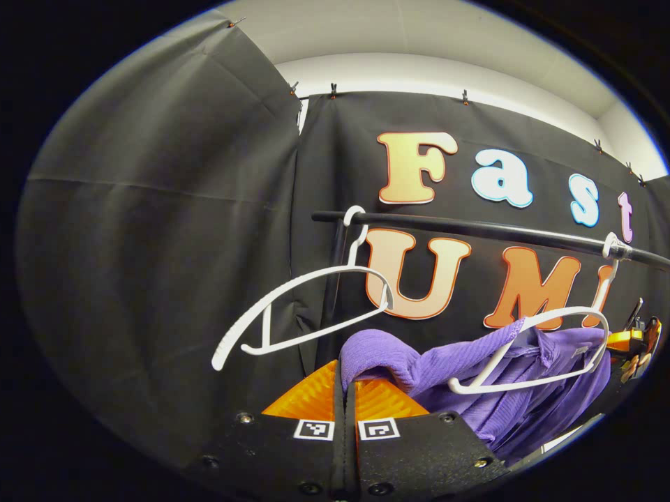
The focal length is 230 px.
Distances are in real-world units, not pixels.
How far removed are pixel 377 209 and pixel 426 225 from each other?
0.497 meters

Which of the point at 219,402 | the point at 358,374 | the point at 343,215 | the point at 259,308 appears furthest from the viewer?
the point at 219,402

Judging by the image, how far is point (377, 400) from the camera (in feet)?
0.278

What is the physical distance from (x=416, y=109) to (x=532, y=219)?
0.661 metres

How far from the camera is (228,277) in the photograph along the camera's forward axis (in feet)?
1.733

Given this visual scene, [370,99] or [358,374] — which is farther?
[370,99]

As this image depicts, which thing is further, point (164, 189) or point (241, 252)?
point (241, 252)

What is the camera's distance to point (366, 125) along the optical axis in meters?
0.771

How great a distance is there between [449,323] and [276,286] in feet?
1.982

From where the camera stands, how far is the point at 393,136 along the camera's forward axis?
720 millimetres

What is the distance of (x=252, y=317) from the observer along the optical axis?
17.3cm

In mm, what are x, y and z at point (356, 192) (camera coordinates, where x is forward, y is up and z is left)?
(758, 236, -73)

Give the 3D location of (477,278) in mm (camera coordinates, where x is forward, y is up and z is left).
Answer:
(590, -97, -444)

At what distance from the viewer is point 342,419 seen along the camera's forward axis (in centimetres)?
6.9

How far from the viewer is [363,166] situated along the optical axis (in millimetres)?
751

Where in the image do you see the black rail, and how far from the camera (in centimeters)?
(501, 233), 18.4 centimeters

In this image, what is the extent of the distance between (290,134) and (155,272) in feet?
2.618

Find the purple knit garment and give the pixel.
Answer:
(515, 397)

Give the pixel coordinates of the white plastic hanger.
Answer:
(532, 348)

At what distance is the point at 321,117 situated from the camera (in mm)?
870
